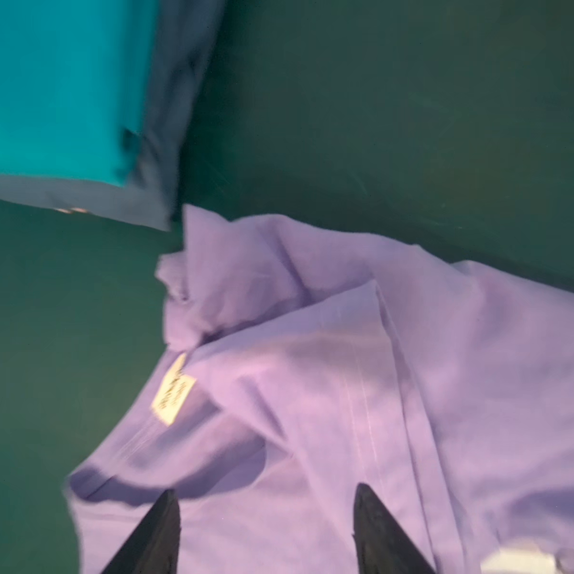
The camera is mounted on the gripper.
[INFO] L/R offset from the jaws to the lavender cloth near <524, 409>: right by 12.0 centimeters
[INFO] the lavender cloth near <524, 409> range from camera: 14.8 centimeters
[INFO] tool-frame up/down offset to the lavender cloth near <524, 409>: down by 2.4 centimeters
